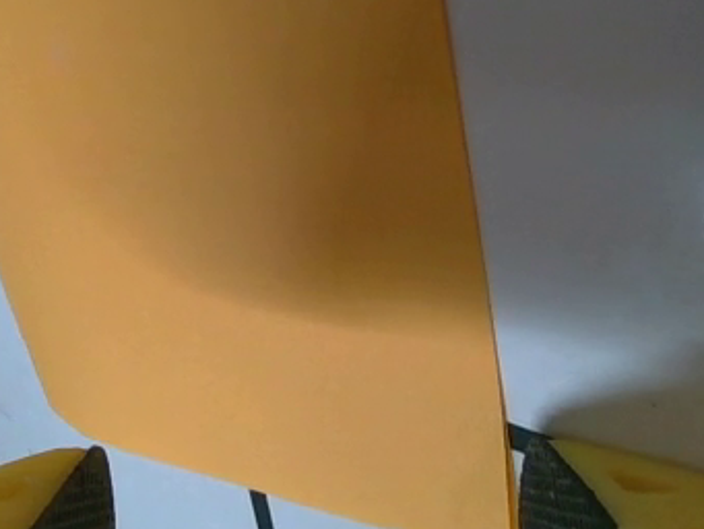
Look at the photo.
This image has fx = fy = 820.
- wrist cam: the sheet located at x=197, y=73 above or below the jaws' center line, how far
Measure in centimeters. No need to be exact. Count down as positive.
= -4
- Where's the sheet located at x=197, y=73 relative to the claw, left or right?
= left
